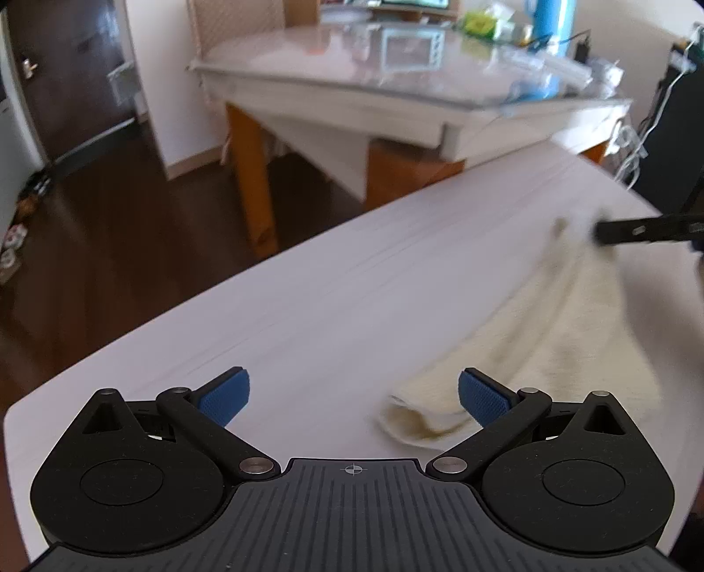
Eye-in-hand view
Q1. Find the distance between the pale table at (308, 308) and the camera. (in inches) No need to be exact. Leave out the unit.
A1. 9

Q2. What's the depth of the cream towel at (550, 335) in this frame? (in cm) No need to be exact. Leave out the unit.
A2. 21

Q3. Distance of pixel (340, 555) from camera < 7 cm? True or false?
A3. True

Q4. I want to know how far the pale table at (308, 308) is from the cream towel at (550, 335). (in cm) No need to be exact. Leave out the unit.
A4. 18

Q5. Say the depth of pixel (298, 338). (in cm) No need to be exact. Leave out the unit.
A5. 21

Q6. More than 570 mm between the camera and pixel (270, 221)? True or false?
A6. True

